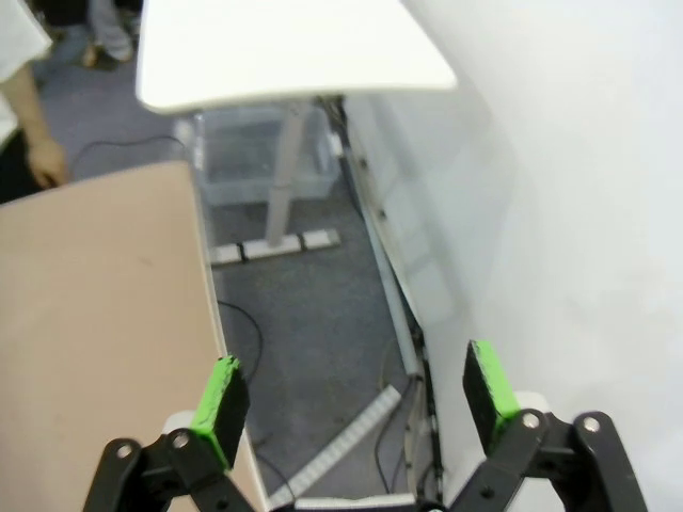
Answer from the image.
Input: Does the gap between the lens and point (232,269) exceed 3 feet? Yes or no?
Output: yes
Input: So how far is point (275,466) from point (498,157), in feet? A rough figure will do. Spell it out.
Output: four feet
Input: Distance, point (254,225) to point (156,156), in feet? A rough figure will do. Spell it out.
Output: two feet
Input: Which is at less depth: point (44,82) or point (580,31)?
Output: point (580,31)
Input: How far back from the lens is point (156,156), in feet? A rough figure will do. Spell it out.
Output: five feet
Input: Please report the distance between the lens and point (498,157). Give it in feet. A rough figure will do. Spell it out.
Output: three feet
Input: Let me check the distance from point (232,269) to point (44,82). Give it in feet. A rough figure will do. Spell it out.
Output: five feet
